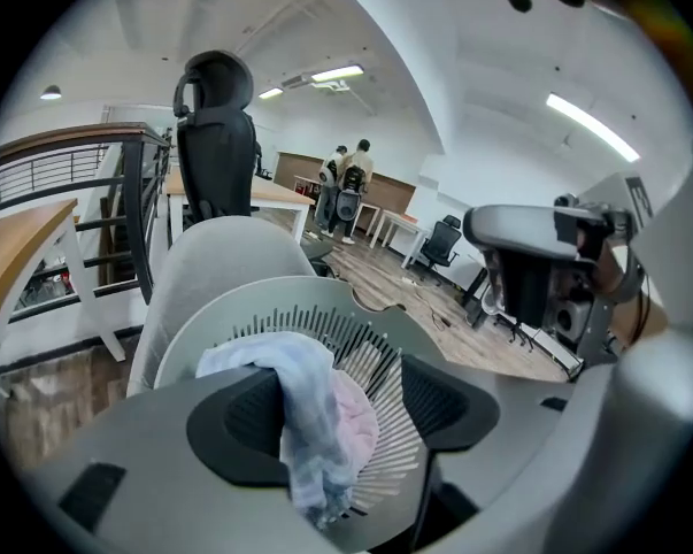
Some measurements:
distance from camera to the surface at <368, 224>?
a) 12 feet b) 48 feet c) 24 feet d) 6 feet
a

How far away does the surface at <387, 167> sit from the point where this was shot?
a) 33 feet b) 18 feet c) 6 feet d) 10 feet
d

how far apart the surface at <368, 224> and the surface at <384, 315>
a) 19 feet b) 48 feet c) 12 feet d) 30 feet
c

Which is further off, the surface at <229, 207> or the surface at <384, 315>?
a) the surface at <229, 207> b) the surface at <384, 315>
a

